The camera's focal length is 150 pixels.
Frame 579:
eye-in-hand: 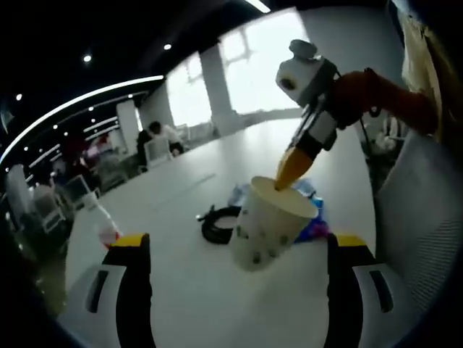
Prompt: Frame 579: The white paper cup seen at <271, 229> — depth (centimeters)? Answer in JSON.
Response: {"estimate_cm": 10.7}

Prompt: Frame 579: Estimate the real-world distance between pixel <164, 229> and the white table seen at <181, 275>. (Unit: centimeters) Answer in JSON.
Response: {"estimate_cm": 16.5}

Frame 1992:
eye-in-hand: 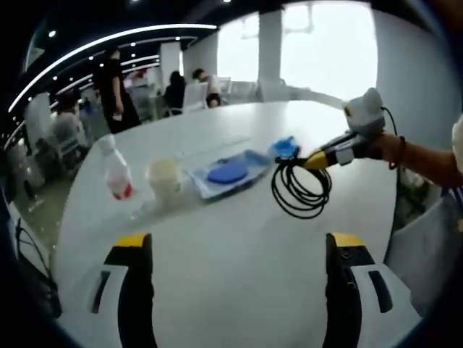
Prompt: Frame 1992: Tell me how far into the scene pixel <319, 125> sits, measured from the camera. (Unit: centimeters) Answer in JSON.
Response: {"estimate_cm": 80.7}

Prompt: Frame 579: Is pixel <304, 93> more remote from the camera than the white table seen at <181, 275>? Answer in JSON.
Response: {"estimate": false}

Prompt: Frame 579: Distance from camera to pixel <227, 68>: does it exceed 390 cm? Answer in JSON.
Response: {"estimate": false}

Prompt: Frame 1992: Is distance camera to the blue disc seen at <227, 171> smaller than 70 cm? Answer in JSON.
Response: {"estimate": true}

